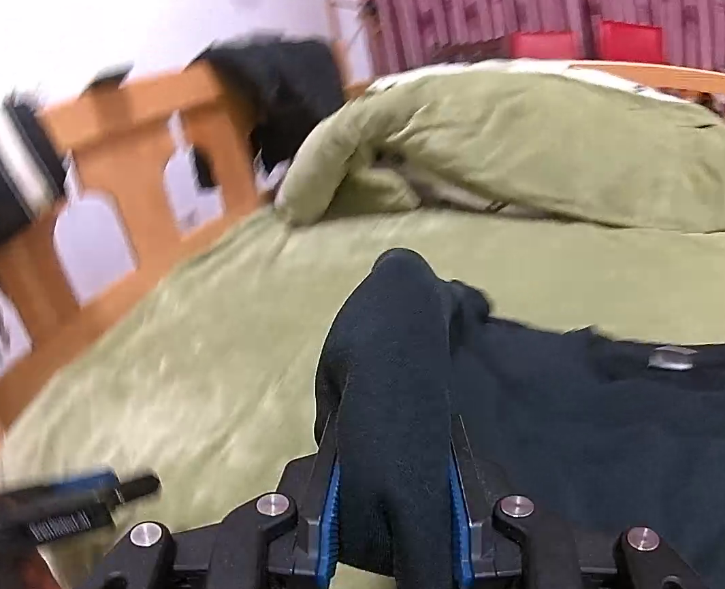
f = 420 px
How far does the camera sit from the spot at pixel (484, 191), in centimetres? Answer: Approximately 67.4 centimetres.
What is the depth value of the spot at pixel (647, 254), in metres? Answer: Approximately 0.476 metres.
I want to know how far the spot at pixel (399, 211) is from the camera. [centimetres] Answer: Approximately 78.6 centimetres.
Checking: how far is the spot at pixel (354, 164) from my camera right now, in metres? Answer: Approximately 0.767 metres.
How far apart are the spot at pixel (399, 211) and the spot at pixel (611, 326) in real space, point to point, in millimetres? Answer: Approximately 491 millimetres.
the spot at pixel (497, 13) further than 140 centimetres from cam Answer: Yes.
